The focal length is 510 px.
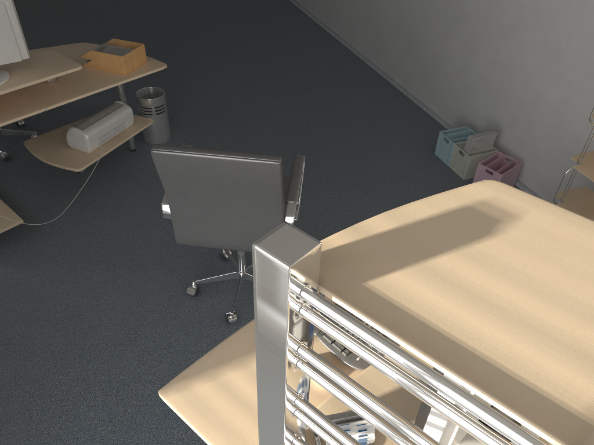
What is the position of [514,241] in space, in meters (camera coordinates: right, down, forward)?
(0.38, 0.03, 0.90)

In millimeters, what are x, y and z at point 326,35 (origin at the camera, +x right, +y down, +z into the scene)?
(337, -2116, 5801)

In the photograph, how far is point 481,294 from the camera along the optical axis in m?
0.80

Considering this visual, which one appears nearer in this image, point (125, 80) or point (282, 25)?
point (125, 80)

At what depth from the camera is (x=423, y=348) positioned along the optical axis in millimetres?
719

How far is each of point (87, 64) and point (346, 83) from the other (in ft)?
8.03

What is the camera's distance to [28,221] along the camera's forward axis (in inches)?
124

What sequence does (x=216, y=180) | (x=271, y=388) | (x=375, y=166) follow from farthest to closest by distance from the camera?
(x=375, y=166), (x=216, y=180), (x=271, y=388)

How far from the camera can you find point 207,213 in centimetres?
217

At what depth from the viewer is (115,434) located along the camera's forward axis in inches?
84.0

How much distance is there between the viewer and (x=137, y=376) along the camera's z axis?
92.4 inches

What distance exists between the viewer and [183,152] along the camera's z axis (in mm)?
1891

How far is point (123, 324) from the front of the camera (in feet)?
8.44

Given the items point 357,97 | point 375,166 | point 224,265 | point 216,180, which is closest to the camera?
point 216,180

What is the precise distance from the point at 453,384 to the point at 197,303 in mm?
2176

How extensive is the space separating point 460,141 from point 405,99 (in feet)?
3.52

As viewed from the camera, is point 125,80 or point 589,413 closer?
point 589,413

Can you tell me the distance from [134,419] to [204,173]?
3.62 feet

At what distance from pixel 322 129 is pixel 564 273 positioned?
3.42 meters

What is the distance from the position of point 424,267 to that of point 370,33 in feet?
15.4

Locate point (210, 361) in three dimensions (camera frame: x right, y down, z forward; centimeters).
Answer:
(-26, 42, 156)

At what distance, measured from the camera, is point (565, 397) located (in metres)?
0.67
